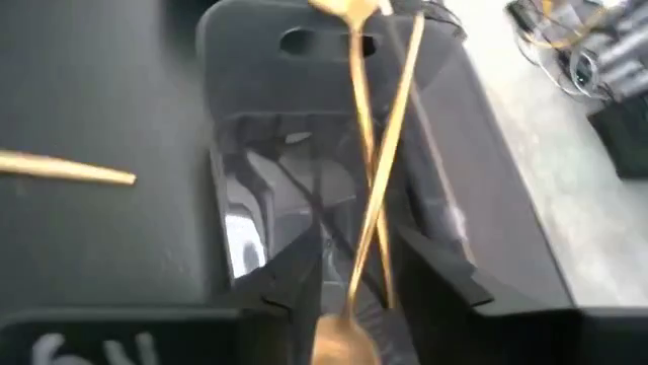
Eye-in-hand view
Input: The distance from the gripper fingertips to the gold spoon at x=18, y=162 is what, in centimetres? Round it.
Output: 17 centimetres
